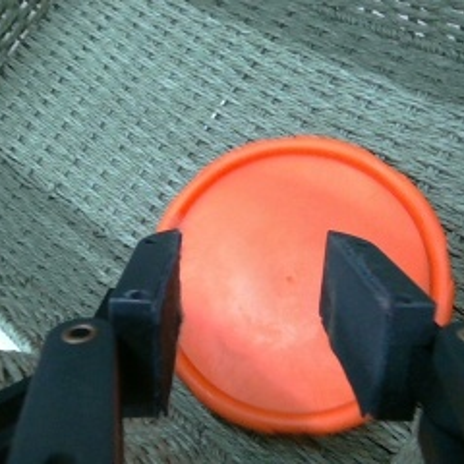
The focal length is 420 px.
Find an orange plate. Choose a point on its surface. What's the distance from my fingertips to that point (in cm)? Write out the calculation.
Where the fingertips would meet: at (243, 256), depth ≈ 11.2 cm
Orange plate: at (296, 188), depth ≈ 21.6 cm
Forward = object depth - fingertip depth = 21.6 - 11.2 = 10.4 cm
Right of the fingertips ≈ 3.6 cm
Down from the fingertips ≈ -2.9 cm
Distance = sqrt(forward^2 + right^2 + down^2) = sqrt(10.4^2 + 3.6^2 + (-2.9)^2) = 11.4 cm
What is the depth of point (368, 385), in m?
0.077
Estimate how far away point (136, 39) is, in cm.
30.7
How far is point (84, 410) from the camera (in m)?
0.053
